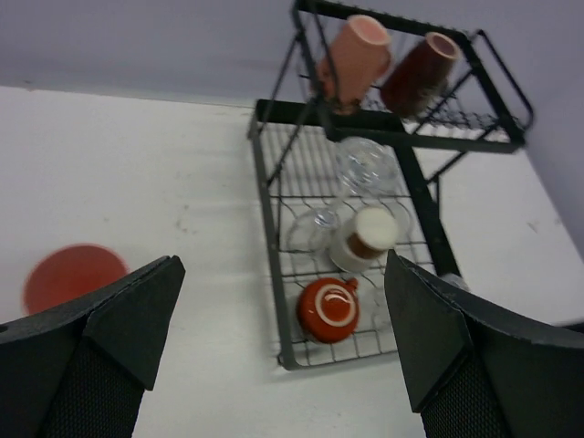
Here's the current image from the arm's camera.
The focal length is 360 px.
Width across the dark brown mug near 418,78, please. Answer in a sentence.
From the image, the width of the dark brown mug near 418,78 is estimated at 5.9cm.
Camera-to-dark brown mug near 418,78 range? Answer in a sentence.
The dark brown mug near 418,78 has a depth from the camera of 41.1cm.
